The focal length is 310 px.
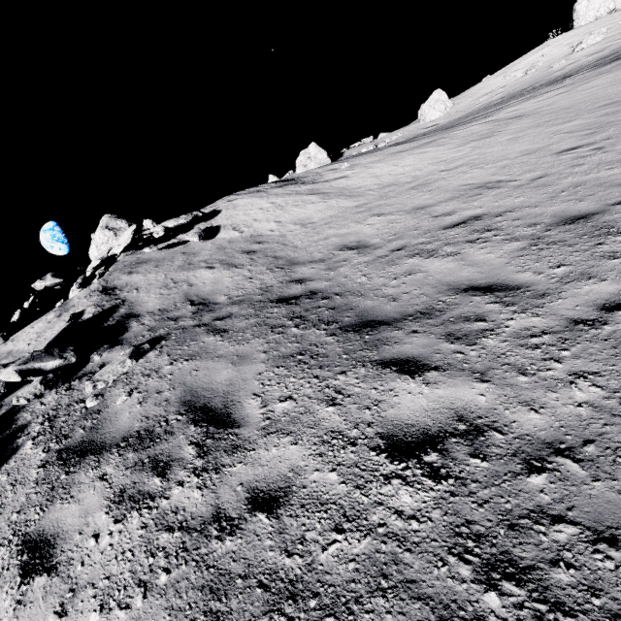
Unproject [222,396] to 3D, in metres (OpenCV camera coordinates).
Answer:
(-1.15, 1.13, 4.08)

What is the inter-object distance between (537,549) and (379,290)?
4226mm

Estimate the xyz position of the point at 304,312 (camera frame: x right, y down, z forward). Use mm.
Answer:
(-115, 44, 5656)

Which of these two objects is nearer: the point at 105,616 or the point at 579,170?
the point at 105,616

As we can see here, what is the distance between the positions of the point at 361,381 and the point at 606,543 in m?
2.17

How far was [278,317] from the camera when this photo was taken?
18.8 feet

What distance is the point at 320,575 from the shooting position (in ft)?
7.18

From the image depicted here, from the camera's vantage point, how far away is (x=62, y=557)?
2887mm

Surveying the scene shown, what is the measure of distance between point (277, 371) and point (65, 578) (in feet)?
8.91

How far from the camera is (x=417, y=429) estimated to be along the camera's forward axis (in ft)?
9.46

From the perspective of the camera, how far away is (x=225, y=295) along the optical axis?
298 inches

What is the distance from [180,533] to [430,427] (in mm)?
2421

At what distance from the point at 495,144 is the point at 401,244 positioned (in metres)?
8.44

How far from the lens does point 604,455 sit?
7.32 feet

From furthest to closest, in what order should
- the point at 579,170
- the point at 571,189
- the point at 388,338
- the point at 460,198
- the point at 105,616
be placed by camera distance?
the point at 460,198 > the point at 579,170 > the point at 571,189 > the point at 388,338 > the point at 105,616

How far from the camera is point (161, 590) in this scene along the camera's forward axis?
241 centimetres

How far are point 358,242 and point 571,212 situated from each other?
4454 mm

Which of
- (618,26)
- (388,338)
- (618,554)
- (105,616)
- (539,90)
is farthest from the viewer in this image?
(618,26)

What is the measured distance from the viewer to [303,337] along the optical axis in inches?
191

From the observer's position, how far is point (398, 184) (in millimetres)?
12344

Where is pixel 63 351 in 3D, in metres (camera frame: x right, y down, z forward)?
(-4.86, 0.81, 6.11)

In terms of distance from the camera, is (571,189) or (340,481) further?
(571,189)

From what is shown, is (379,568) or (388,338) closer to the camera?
(379,568)
